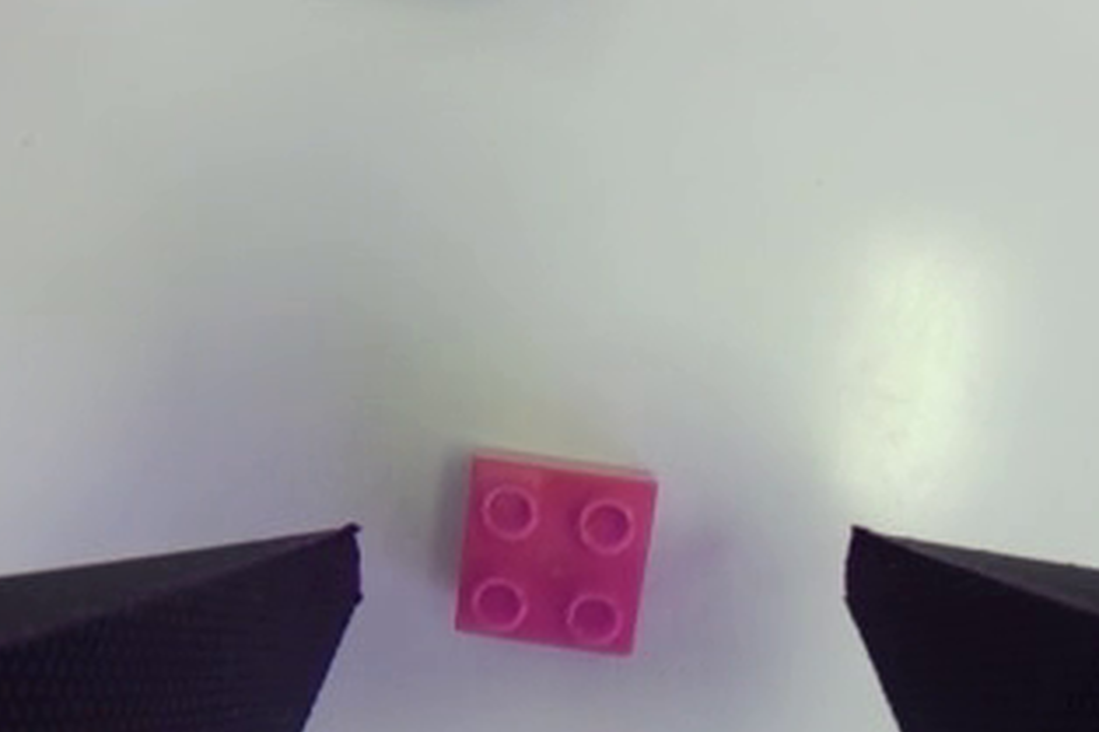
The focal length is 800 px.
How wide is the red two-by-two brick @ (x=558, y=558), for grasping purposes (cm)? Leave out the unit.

3.1

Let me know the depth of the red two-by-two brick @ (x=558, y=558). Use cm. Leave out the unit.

12.8

